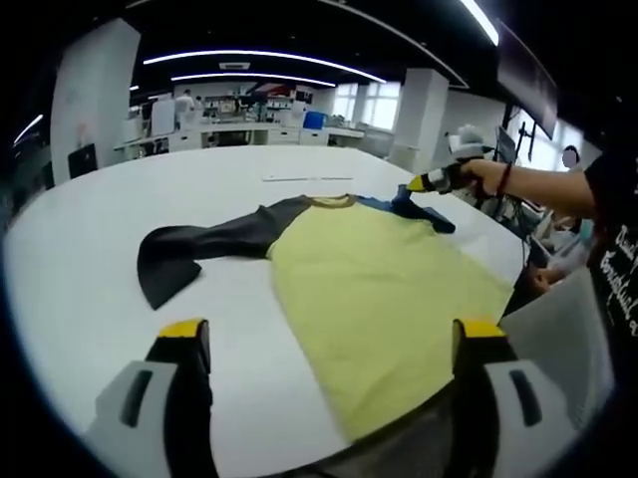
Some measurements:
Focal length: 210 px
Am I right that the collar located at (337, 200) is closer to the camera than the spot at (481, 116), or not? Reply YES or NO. YES
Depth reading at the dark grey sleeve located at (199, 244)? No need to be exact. 10 inches
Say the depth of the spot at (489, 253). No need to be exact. 16 inches
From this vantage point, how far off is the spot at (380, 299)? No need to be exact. 10 inches
